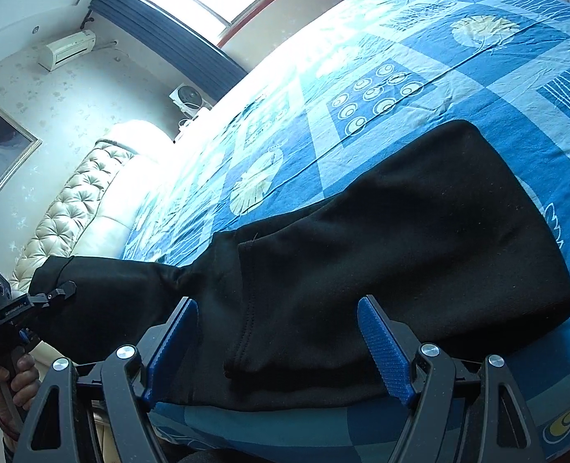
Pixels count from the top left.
Give the pixel coordinates of a cream tufted headboard. Answer: 81,209
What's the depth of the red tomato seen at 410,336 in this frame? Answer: I don't see a red tomato.
